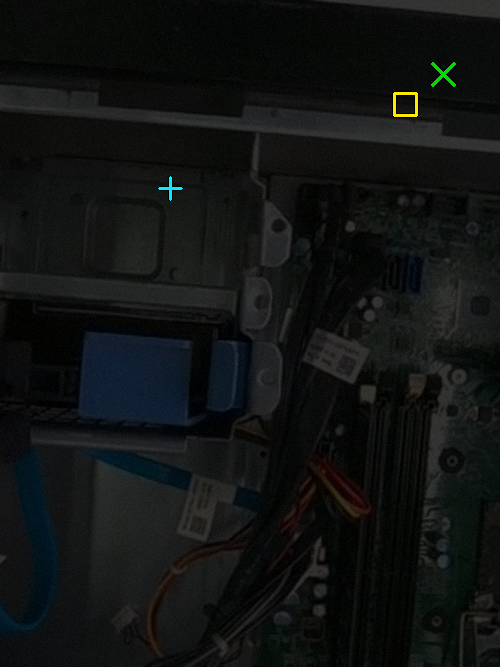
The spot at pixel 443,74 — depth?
14.5 cm.
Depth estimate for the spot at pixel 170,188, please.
31.6 cm.
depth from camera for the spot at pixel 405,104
14.7 cm.
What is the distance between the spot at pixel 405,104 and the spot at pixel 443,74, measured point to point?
1.0 cm.
